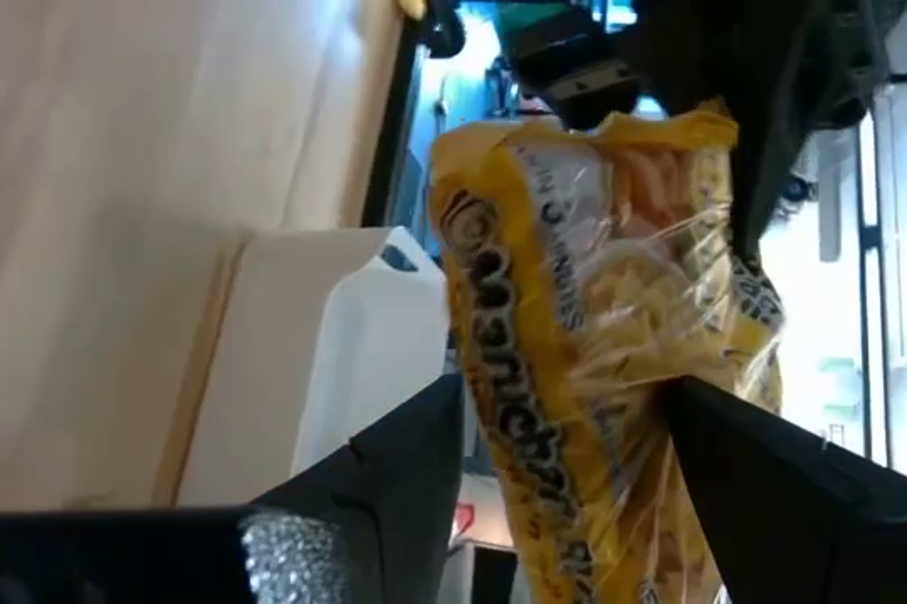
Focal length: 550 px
Input: Please estimate the fingertips' distance from the packet @ [587, 353].
Output: 1.6 centimetres
